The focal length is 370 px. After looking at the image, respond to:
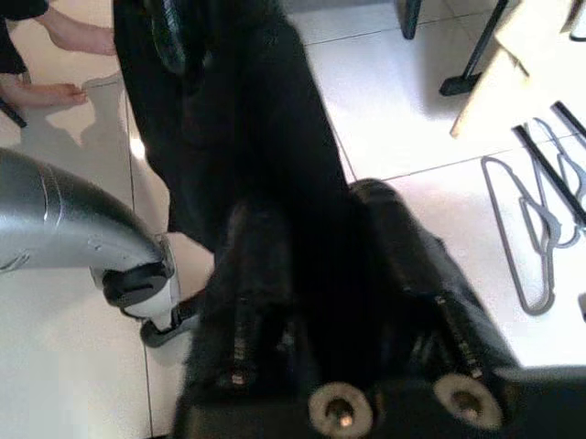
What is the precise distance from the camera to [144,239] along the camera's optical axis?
0.428m

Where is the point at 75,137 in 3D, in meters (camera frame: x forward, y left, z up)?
(0.999, 0.591, 0.212)

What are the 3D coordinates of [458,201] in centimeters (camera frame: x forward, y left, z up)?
(86.1, -39.2, 3.2)

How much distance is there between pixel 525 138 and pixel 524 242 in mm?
298

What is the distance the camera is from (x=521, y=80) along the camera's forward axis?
0.617 m

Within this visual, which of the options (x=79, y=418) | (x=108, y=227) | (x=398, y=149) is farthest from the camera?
(x=398, y=149)

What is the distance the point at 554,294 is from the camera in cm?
74.0

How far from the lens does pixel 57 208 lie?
0.307m

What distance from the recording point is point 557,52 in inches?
22.04

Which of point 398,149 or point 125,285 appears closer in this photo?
point 125,285

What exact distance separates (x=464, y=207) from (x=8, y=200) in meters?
0.845

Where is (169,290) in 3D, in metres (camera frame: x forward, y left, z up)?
(0.522, 0.174, -0.107)

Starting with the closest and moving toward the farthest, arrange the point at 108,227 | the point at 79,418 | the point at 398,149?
the point at 108,227 < the point at 79,418 < the point at 398,149

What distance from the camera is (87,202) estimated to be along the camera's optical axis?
1.121ft

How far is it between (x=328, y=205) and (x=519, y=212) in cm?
91.4

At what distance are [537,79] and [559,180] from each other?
0.370 m

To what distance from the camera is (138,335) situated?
2.415 feet

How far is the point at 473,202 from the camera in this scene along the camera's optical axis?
856 millimetres

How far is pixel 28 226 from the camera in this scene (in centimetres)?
28.7

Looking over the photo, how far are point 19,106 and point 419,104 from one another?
111.1 cm

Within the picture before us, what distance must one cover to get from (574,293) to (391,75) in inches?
28.55

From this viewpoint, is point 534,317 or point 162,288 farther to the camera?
point 534,317
